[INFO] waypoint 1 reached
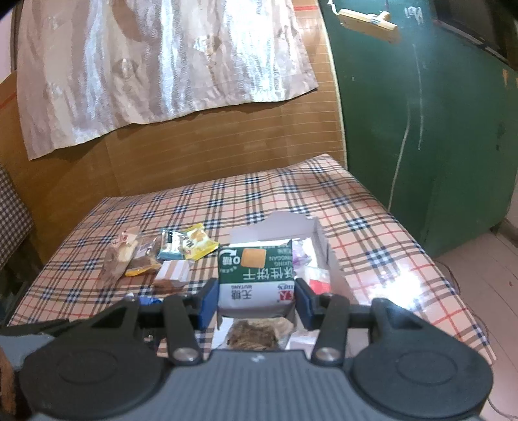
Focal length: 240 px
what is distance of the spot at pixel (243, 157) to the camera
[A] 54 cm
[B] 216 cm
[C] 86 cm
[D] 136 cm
[C] 86 cm
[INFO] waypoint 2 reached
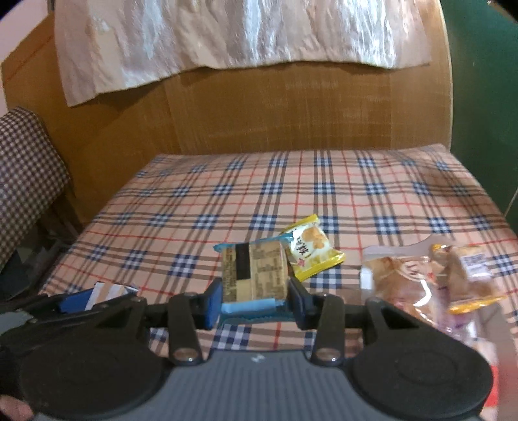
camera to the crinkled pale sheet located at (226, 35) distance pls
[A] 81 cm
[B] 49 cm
[B] 49 cm
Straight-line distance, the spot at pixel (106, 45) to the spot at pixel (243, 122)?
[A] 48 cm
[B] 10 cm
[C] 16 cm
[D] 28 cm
[A] 48 cm
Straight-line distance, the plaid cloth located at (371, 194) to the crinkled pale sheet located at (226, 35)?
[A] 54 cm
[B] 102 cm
[A] 54 cm
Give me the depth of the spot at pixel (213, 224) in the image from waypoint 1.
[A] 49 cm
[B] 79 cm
[A] 49 cm
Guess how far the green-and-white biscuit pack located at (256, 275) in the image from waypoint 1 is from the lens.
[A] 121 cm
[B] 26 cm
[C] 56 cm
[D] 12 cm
[D] 12 cm
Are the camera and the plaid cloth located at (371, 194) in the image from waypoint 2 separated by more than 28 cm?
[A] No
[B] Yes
[B] Yes
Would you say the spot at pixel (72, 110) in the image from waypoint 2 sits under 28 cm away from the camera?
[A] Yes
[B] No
[B] No
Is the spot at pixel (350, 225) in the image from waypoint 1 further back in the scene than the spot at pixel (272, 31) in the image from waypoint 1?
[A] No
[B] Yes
[A] No
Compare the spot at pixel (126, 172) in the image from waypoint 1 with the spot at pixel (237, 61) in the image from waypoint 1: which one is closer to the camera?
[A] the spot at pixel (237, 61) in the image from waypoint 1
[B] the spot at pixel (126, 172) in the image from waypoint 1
[A] the spot at pixel (237, 61) in the image from waypoint 1
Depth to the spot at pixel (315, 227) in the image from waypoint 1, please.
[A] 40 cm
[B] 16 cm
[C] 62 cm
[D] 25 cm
[A] 40 cm
